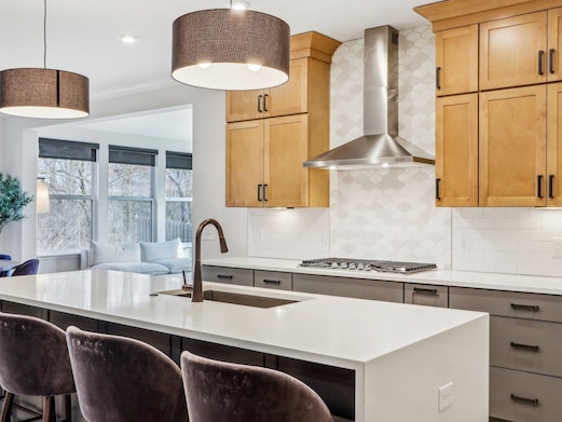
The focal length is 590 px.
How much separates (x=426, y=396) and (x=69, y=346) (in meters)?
1.23

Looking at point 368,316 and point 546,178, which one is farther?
point 546,178

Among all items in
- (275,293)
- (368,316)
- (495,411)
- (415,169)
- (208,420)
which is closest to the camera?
(208,420)

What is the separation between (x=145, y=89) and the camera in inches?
254

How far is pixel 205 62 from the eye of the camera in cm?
216

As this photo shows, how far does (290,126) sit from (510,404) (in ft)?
8.36

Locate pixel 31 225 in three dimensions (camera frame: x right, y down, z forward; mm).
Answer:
(-3431, 193, 8070)

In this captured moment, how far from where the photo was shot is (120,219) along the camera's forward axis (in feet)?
30.9

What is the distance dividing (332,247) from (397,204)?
2.30 feet

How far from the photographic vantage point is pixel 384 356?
166cm

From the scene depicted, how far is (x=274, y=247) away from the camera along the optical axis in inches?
211

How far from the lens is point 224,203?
556 cm

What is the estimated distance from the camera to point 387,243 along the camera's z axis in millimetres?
4641

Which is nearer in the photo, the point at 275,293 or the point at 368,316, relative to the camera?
the point at 368,316

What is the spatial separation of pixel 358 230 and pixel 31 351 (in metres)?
2.97

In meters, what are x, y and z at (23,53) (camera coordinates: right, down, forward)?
(-2.23, -1.36, 5.06)

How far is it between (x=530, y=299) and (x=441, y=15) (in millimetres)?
1910

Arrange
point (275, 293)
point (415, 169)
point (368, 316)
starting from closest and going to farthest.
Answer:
point (368, 316) → point (275, 293) → point (415, 169)

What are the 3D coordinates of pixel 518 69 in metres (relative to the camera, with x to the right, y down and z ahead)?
(1.46, -0.87, 3.71)

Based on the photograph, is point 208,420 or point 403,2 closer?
point 208,420

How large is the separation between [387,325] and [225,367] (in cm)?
70

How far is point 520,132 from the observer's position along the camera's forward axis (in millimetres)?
3711

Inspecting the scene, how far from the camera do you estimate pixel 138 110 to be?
6534 millimetres
